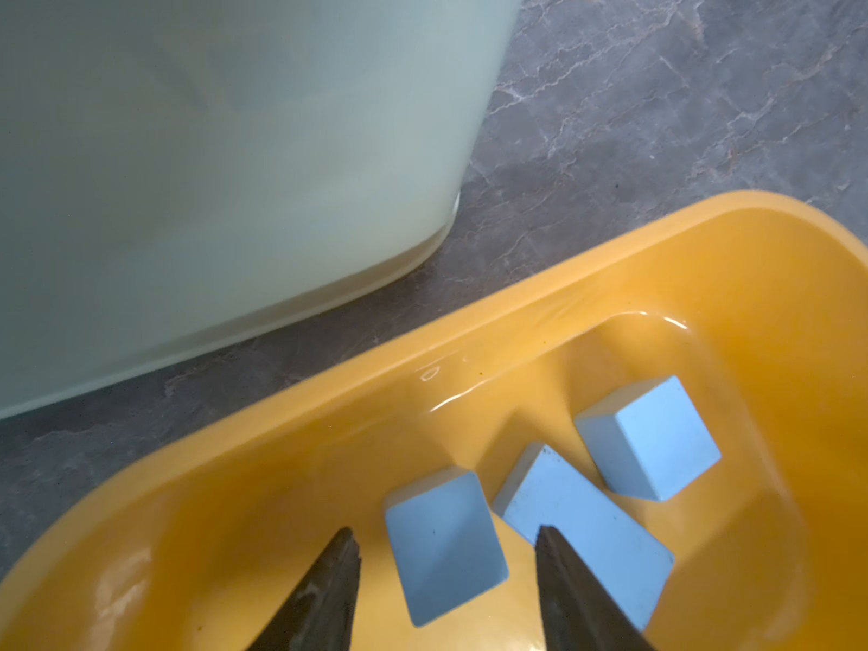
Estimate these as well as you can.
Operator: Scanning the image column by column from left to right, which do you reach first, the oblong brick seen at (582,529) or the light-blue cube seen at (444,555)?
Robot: the light-blue cube
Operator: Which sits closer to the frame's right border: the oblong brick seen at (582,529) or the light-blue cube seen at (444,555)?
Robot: the oblong brick
